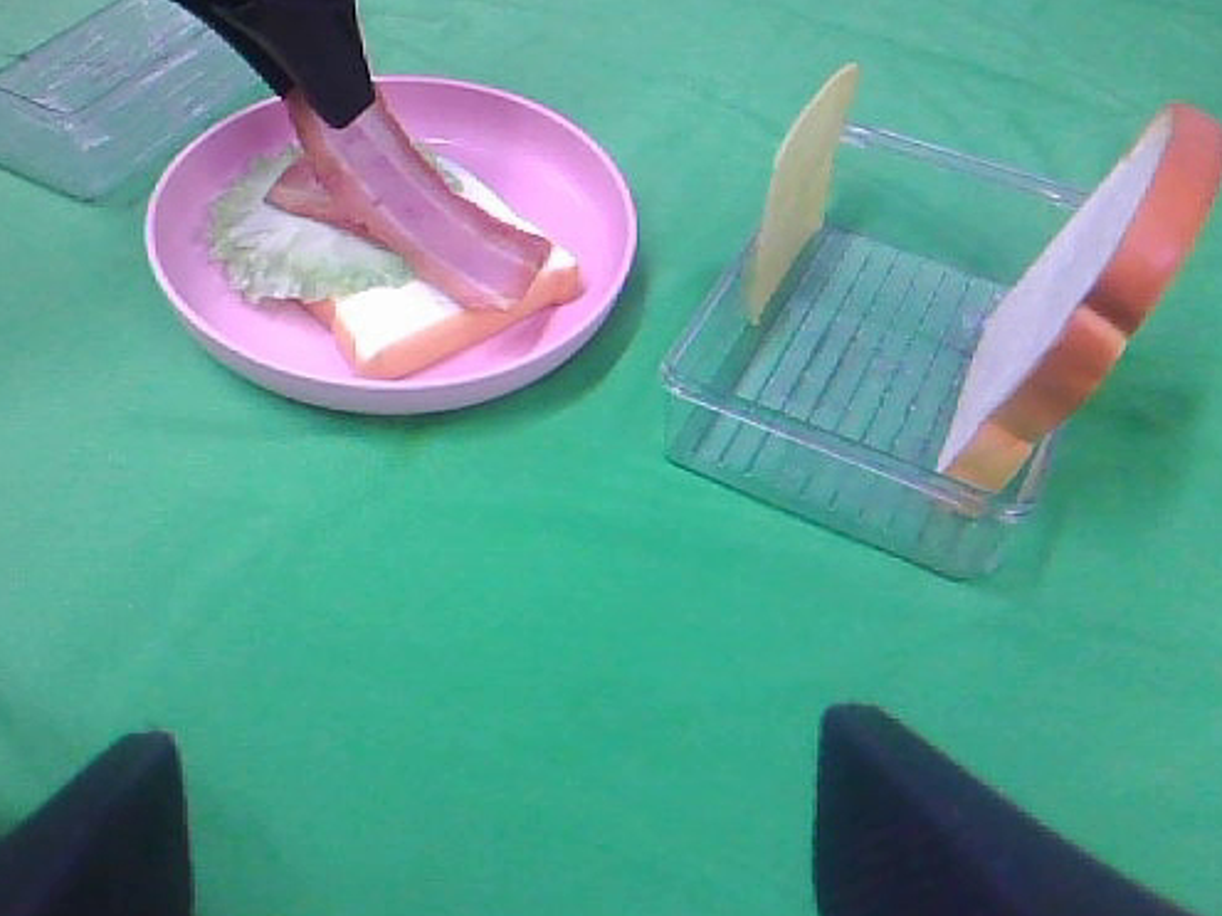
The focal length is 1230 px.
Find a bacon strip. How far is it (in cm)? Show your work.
Position in the image: (388, 193)
Endpoints: (287, 100), (519, 301)
Apparent span = sqrt((519 - 287)^2 + (301 - 100)^2) = 307 px
Physical span: about 12.0 cm
Depth = focal length * physical span / apparent span = 1230 * 12.0 / 307 = 48.1 cm
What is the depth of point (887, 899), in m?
0.103
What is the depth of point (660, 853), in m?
0.369
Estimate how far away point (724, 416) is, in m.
0.446
